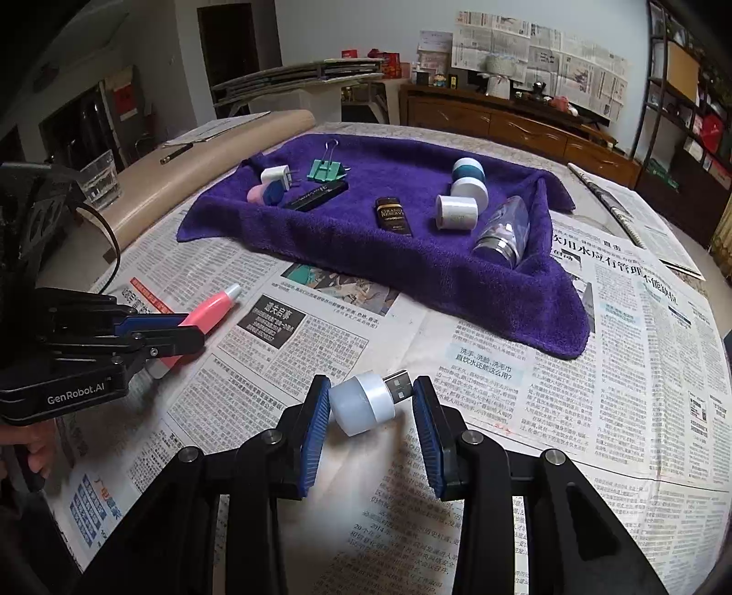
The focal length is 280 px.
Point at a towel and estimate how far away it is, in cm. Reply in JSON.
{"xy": [412, 275], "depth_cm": 17.6}
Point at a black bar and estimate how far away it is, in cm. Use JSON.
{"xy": [316, 196], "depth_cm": 25.8}
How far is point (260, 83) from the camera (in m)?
1.054
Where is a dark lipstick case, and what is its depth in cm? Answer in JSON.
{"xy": [392, 216], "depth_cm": 22.6}
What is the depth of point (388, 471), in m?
0.119
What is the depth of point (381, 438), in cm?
13.0
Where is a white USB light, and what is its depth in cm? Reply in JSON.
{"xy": [366, 402], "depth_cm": 11.2}
